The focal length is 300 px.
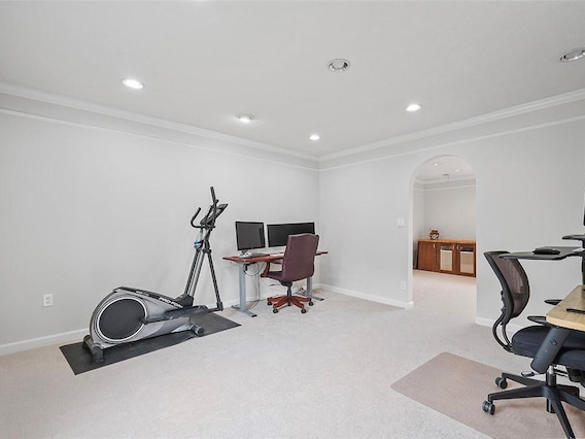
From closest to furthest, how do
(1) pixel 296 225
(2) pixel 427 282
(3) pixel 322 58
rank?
(3) pixel 322 58
(1) pixel 296 225
(2) pixel 427 282

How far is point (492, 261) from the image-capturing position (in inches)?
68.8

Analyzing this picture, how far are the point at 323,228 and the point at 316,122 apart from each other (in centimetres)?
222

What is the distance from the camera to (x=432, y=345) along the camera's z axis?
2816 millimetres

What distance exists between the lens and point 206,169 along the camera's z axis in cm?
403

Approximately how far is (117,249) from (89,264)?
0.95ft

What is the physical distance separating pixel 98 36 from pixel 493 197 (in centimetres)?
391

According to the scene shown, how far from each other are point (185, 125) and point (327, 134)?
184 cm

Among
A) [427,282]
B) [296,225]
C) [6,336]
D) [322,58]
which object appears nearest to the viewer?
[322,58]

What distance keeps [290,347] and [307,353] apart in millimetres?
199

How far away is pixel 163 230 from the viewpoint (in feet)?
11.9

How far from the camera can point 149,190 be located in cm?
353

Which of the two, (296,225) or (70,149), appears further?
(296,225)

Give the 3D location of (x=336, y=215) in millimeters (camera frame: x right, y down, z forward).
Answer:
(761, -61, 5139)

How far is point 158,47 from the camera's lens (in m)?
2.11

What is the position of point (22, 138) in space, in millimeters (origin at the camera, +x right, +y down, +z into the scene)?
(-2459, -736, 2792)

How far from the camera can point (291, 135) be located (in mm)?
4181

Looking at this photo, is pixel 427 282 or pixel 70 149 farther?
pixel 427 282

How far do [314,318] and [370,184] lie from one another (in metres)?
2.20

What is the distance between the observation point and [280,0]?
165 centimetres

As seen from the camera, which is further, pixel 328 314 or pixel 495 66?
pixel 328 314

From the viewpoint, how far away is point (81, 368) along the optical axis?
8.00ft

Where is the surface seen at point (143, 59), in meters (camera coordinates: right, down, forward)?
(-1.11, -1.19, 2.26)
